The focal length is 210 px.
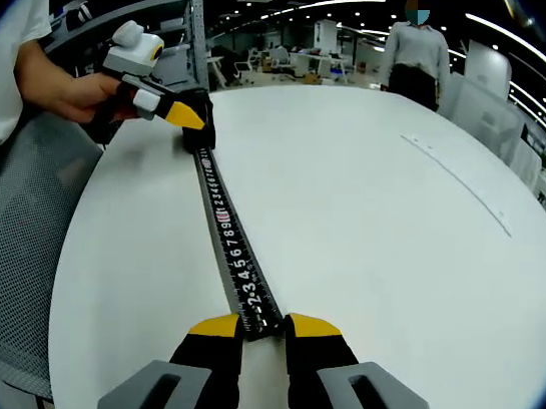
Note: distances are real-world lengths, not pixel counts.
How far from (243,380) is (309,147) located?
0.884 ft

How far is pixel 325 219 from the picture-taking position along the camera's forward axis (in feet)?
0.62

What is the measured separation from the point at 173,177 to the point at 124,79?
145 millimetres

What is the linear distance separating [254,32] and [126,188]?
5811 millimetres

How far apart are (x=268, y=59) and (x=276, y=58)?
0.570 feet

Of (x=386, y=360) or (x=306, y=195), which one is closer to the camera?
(x=386, y=360)

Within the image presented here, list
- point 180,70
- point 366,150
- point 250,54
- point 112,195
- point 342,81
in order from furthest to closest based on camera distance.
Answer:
point 250,54 > point 342,81 > point 180,70 > point 366,150 > point 112,195

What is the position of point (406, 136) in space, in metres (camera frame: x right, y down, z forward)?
(0.261, -0.133, 0.342)

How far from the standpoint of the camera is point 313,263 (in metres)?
0.16

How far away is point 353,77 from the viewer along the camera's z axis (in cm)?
401.3

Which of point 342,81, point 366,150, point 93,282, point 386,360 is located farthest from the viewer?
point 342,81

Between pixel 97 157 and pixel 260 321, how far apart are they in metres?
0.43

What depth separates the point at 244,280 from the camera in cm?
13.5

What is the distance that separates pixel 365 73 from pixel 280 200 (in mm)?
5656

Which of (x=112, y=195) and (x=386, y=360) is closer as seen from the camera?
(x=386, y=360)

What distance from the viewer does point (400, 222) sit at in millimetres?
186

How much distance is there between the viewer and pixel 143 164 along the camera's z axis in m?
0.26

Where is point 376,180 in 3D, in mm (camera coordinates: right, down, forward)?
(124, -28, 232)

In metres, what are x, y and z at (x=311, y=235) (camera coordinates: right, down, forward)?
(0.032, 0.026, 0.175)

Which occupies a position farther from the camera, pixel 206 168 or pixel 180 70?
pixel 180 70

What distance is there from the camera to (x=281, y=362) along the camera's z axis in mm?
102

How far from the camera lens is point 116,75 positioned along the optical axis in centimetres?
17.4

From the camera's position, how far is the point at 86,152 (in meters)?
0.28
